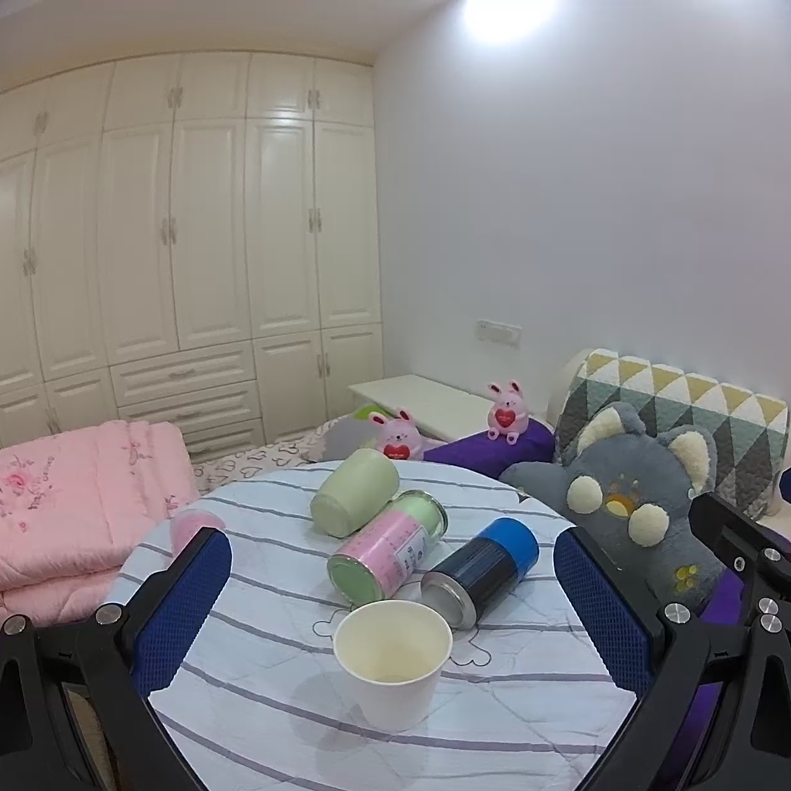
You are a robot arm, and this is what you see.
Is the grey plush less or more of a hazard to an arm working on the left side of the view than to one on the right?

less

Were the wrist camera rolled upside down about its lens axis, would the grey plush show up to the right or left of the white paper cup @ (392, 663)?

left

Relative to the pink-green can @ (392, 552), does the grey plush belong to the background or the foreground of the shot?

the background

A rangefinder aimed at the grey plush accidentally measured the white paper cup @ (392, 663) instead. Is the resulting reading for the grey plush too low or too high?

too low

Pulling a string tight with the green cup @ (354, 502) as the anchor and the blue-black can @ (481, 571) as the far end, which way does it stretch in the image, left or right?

right

